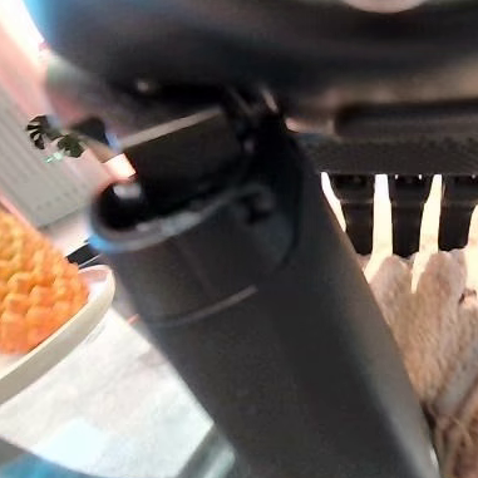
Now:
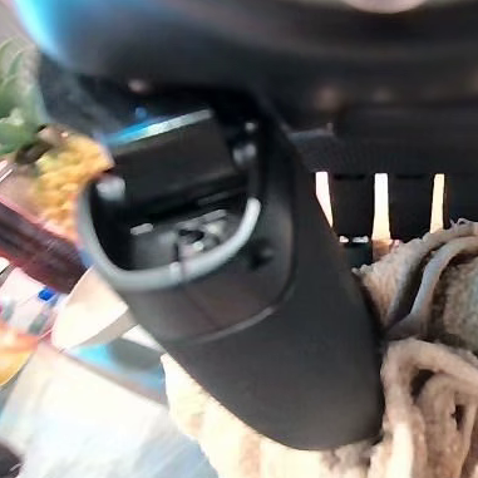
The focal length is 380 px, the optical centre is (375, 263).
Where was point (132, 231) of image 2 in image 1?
moved
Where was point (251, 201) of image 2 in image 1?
moved
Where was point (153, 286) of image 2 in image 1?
moved
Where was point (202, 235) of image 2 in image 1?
moved
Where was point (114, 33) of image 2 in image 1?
on the gripper
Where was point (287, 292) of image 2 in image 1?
on the gripper
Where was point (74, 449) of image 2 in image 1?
out of view
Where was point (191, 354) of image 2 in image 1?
on the gripper
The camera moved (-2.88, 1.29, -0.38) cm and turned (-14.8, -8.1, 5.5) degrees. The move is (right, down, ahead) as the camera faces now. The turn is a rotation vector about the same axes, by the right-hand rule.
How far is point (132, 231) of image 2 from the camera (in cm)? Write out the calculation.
Same point in image 1: it moved, so can't triangulate
Depth ≈ 5.9 cm
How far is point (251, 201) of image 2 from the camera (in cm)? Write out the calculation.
Same point in image 1: it moved, so can't triangulate
Depth ≈ 5.5 cm
